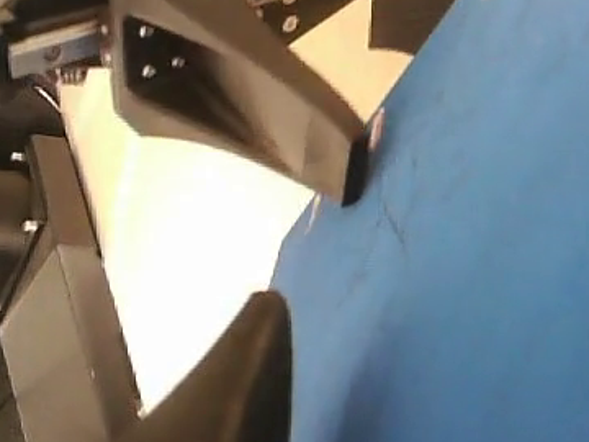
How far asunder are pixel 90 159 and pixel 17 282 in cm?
8.8

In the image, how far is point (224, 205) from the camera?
1.297 feet

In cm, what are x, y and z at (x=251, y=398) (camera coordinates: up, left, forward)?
(-1.6, 0.4, 7.7)

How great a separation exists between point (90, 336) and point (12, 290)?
0.232 ft

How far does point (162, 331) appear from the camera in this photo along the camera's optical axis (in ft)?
1.423

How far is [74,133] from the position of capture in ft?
1.917

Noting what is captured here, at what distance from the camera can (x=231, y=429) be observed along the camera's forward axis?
0.071 meters

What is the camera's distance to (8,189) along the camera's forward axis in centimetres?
53.4

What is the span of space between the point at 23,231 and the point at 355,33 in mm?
294

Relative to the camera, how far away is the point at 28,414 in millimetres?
564

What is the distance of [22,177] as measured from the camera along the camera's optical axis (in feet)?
1.795

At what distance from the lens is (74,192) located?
540mm

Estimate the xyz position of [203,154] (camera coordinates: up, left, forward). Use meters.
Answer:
(0.034, 0.046, 0.420)

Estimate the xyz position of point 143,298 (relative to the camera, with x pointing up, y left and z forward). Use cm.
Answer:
(-4.1, 8.1, 45.8)

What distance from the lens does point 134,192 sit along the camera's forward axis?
1.596 feet
